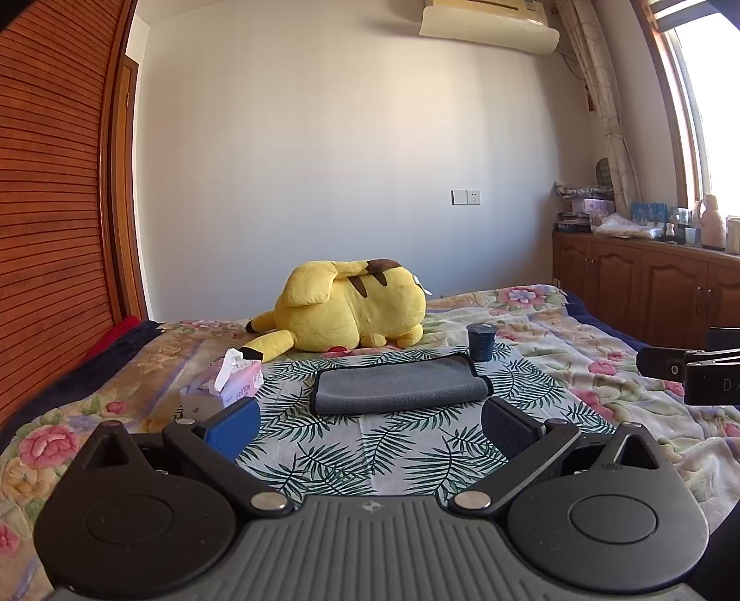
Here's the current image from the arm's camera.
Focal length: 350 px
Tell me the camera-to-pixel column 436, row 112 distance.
~1.65 meters

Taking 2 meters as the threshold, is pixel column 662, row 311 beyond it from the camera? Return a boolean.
false

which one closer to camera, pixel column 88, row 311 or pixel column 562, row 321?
pixel column 88, row 311

